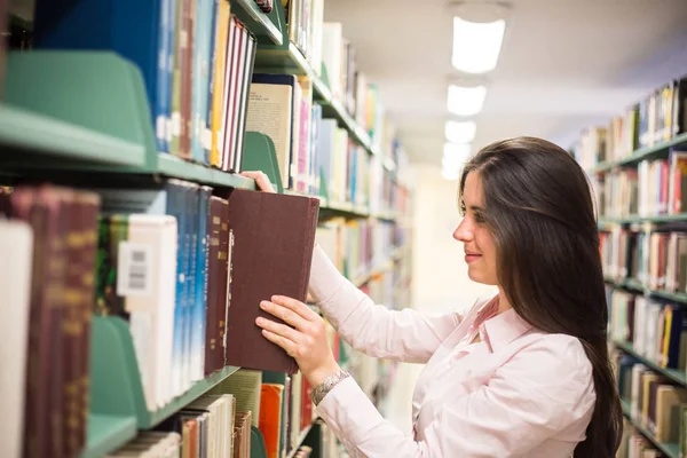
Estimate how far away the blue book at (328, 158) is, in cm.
293.9
